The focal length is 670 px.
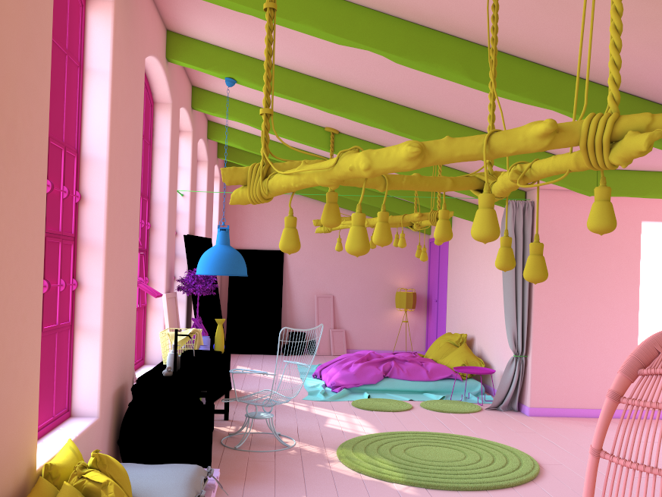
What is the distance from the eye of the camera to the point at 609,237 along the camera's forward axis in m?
8.81

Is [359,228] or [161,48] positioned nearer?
[359,228]

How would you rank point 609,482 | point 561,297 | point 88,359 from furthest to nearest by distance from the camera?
point 561,297 > point 609,482 > point 88,359

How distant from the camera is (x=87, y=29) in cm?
466

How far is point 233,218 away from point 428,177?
11.2 metres

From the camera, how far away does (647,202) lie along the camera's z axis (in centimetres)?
887

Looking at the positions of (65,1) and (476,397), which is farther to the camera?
(476,397)

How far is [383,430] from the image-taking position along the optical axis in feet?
24.7

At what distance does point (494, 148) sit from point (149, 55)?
4.34m

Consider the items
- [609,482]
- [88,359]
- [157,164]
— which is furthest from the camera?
[157,164]

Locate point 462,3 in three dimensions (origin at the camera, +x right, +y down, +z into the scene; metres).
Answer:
(0.85, -1.57, 4.38)

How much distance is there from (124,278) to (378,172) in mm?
3217

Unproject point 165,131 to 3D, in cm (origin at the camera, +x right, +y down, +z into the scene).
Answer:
(-178, -126, 724)

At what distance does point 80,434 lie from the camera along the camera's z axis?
4.12m

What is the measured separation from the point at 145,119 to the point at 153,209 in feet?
3.13

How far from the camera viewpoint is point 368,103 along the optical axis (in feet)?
22.6

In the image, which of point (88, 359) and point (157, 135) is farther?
point (157, 135)

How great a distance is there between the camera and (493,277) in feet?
33.9

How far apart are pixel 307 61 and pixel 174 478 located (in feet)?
13.3

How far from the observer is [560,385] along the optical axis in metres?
8.70

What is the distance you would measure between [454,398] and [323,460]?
3916 mm

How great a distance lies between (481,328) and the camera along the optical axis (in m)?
10.8

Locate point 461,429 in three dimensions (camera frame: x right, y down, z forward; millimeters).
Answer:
(1505, 2093, 7738)
